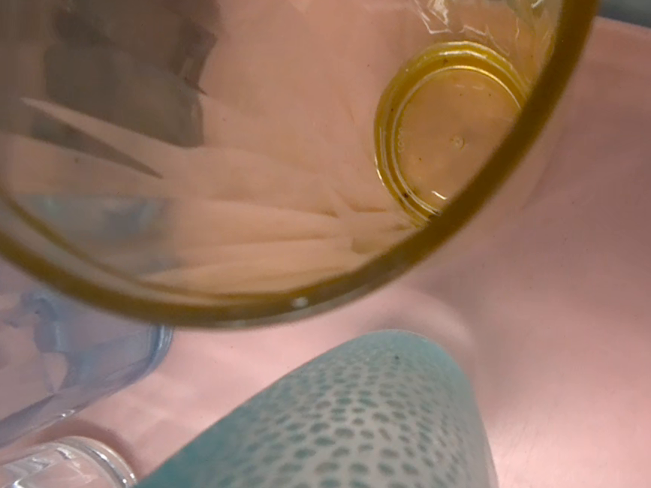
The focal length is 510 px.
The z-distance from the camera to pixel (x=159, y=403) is 23.6 cm.
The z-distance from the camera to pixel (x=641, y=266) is 15.3 cm.
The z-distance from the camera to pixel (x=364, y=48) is 19.6 cm.
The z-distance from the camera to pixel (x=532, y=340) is 17.0 cm.
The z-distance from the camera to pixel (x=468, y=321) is 18.1 cm.
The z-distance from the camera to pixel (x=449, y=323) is 18.4 cm.
